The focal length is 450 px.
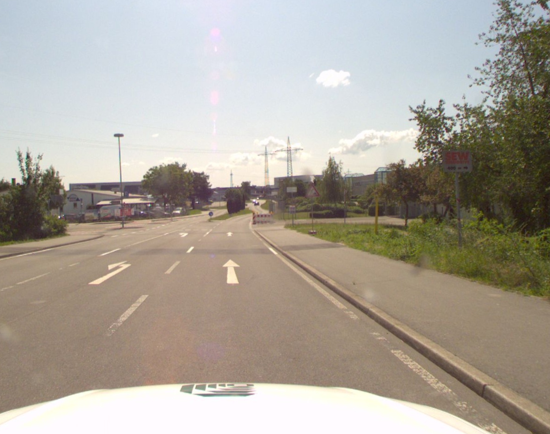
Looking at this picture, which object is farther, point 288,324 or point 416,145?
point 416,145

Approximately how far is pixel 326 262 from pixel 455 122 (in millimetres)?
7265

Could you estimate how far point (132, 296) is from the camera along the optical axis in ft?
26.7

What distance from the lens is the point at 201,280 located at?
10.1m

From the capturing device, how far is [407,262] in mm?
11992

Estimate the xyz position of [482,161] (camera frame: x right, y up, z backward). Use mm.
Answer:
(6203, 1697, -14990)

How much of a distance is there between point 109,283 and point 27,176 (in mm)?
19671

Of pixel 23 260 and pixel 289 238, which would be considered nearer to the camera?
pixel 23 260

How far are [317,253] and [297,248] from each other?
214cm

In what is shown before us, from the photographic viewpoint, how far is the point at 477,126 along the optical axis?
54.1 feet

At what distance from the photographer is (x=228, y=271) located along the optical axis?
1177cm

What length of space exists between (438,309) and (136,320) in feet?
14.0

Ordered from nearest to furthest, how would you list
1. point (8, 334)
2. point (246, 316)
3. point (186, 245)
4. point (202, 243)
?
point (8, 334), point (246, 316), point (186, 245), point (202, 243)

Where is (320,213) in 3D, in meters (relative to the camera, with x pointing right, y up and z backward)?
(5.26, 0.48, -59.47)

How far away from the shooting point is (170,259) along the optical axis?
14.8 m

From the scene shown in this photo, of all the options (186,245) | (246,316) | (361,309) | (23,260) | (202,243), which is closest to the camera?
(246,316)

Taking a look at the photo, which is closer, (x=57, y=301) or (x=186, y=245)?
(x=57, y=301)

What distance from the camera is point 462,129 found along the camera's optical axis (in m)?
16.6

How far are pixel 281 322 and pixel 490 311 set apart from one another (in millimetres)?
2752

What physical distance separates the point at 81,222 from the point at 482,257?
6066 cm

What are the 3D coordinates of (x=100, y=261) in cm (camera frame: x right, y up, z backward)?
(-586, -146, -1436)

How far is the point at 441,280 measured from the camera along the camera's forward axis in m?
9.21

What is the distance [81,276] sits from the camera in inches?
420
